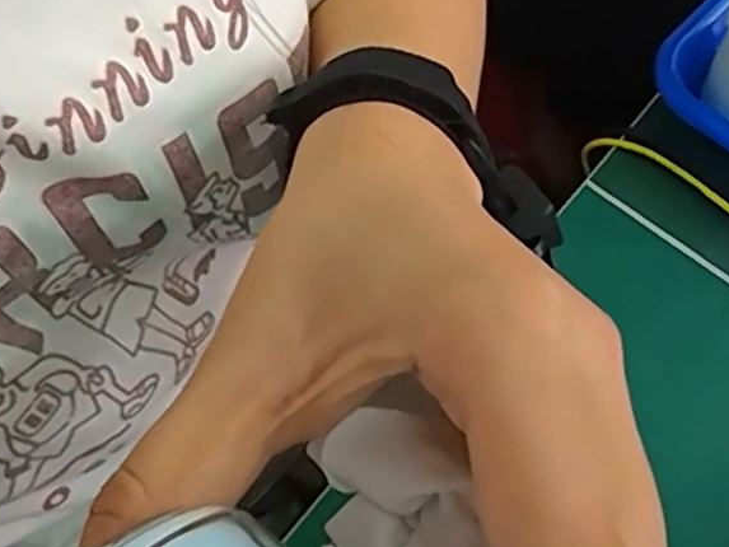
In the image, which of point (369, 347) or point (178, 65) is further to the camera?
point (178, 65)

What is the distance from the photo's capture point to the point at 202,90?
22.7 cm

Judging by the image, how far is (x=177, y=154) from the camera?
9.08 inches

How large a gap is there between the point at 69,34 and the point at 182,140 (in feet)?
0.137

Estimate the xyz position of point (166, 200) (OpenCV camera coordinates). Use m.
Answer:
(-0.056, -0.021, 0.241)

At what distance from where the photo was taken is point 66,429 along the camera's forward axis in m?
0.270

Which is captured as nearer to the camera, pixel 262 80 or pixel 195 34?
pixel 195 34

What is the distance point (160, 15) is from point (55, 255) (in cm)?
7.4

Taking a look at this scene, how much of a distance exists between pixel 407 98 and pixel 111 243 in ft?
0.338

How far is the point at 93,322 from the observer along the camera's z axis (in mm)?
277

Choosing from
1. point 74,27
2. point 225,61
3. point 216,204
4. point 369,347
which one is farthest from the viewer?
point 216,204

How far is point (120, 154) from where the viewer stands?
0.713 ft

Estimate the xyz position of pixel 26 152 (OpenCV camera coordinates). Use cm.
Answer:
(-8.0, -2.9, 20.4)

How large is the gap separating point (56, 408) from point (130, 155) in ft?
0.293

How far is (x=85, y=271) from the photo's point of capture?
257 millimetres

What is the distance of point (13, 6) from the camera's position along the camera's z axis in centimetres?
18.9

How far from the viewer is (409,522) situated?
0.484 feet

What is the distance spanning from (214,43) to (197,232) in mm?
66

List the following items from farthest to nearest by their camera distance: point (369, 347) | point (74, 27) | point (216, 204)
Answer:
point (216, 204), point (74, 27), point (369, 347)

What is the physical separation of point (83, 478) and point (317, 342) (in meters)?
0.215

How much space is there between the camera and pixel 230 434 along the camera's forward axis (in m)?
0.138

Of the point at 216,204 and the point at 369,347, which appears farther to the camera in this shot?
the point at 216,204

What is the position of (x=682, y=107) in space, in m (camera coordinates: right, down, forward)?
(0.136, -0.071, 0.329)
